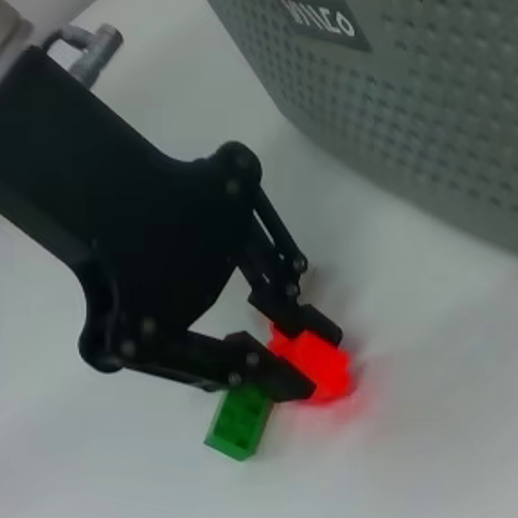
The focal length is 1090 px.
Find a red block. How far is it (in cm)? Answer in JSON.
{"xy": [310, 366], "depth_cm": 39.0}
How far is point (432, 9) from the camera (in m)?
0.30
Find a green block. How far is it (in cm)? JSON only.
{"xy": [238, 423], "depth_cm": 39.8}
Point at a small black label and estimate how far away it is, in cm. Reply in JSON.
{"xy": [319, 20], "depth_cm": 36.8}
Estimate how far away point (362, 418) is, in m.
0.38
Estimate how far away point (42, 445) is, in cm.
47.3
